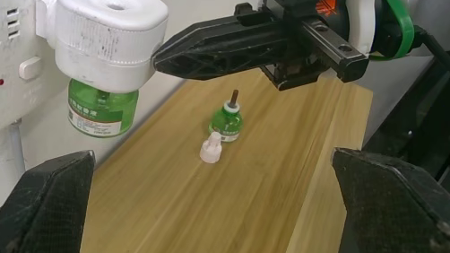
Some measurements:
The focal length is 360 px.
[request] width of the green liquid bottle? Roughly is fine.
[reply] Around 0.04 m.
[request] Which is further off, the green liquid bottle or the small white cap?
[reply] The small white cap.
[request] If you stretched a string from the green liquid bottle straight to the small white cap, how long would it be? Roughly is fine.
[reply] Around 0.26 m.
